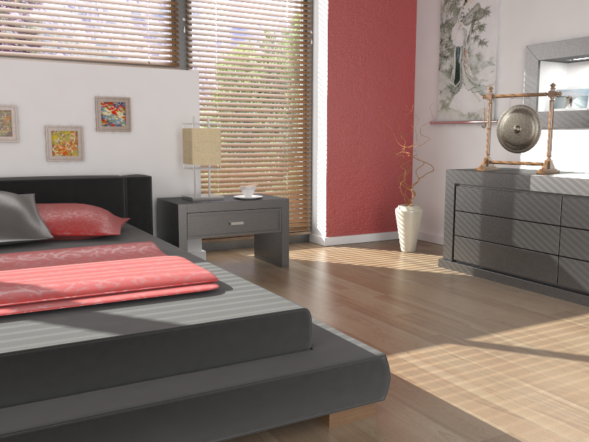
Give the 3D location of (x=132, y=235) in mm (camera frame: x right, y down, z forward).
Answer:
(-806, 71, 3176)

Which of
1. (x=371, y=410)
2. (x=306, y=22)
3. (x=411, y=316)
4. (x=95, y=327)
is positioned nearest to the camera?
(x=95, y=327)

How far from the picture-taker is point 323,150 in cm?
464

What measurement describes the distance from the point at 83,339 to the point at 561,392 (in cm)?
146

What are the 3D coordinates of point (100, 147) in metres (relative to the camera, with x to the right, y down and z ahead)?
(-1.13, -0.43, 3.74)

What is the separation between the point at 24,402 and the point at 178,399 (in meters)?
0.35

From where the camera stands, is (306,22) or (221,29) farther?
(306,22)

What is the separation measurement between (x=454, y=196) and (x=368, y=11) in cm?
166

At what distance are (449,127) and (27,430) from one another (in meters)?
3.83

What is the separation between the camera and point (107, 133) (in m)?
3.75

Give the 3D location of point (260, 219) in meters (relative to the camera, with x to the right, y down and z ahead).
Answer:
(-0.20, -0.01, 3.81)

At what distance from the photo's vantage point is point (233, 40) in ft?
14.3

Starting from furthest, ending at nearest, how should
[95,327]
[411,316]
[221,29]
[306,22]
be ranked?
[306,22]
[221,29]
[411,316]
[95,327]

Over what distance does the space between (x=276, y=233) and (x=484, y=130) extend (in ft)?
5.29

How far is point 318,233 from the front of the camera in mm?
4781

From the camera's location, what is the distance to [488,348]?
95.2 inches

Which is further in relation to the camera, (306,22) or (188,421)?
(306,22)

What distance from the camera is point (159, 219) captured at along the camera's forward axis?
12.7ft

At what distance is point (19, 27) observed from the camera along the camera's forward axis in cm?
377

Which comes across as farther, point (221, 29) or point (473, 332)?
point (221, 29)

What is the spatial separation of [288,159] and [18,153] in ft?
6.10

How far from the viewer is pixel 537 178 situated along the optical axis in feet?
10.7

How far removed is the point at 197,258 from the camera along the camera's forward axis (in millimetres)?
2589
